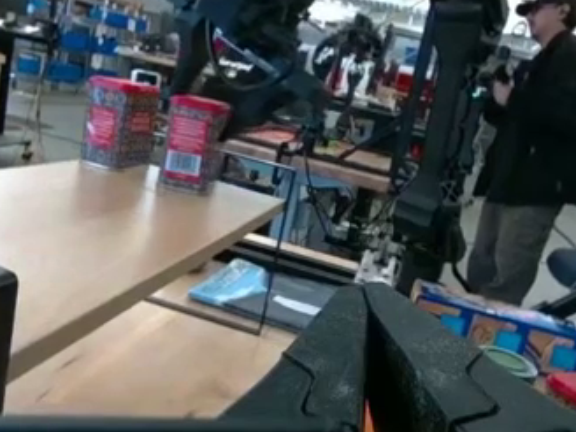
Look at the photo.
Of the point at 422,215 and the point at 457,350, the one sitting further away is the point at 422,215.
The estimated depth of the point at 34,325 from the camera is 23 cm.
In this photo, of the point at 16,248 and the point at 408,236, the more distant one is the point at 408,236.
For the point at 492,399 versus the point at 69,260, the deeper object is the point at 69,260.
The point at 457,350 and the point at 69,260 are 27 cm apart.
